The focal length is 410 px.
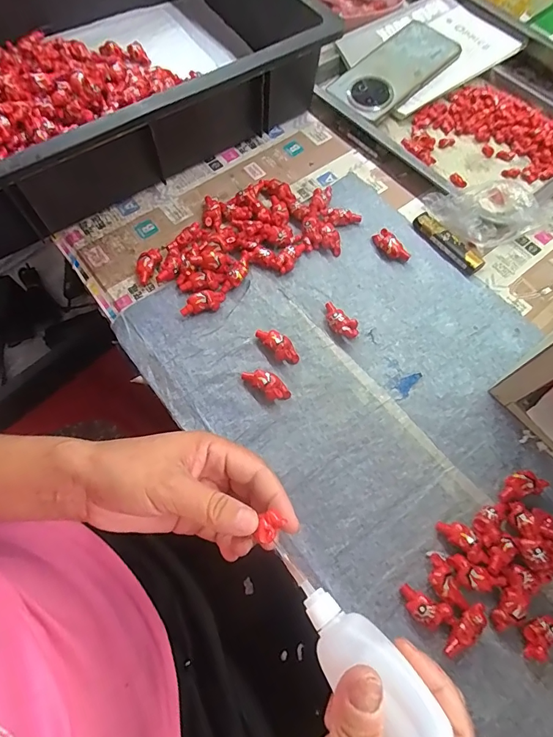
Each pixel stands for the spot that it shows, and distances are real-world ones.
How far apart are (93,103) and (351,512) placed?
18.78 inches

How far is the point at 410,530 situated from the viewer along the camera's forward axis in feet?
1.01

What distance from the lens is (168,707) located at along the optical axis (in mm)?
325

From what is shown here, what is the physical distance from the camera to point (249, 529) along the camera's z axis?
0.25m

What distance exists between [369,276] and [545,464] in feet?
0.72

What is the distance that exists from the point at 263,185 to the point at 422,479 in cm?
32.0

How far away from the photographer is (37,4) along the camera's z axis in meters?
0.49

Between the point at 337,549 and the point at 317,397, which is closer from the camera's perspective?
the point at 337,549

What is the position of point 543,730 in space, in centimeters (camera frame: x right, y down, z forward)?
(17.0, 23.0, 26.2)

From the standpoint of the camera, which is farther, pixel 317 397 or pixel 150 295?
pixel 150 295

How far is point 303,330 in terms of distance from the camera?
14.68 inches

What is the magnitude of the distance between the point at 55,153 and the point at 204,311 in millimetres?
169

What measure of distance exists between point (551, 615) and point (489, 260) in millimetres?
305

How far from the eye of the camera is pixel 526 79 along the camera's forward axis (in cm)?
52.6

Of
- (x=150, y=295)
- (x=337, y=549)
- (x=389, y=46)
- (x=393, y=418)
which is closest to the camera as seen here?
(x=337, y=549)

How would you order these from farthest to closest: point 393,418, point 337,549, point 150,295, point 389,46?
point 389,46 → point 150,295 → point 393,418 → point 337,549

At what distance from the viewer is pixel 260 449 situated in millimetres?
331

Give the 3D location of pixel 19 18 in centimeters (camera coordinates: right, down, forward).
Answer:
(-31.2, -42.5, 50.0)

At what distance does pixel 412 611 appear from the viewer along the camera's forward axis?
0.917 feet

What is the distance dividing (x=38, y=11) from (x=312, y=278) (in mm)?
480

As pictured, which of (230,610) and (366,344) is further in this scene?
(230,610)

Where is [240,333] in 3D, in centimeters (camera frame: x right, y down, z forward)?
(-3.2, -3.1, 36.9)

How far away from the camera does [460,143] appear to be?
468mm
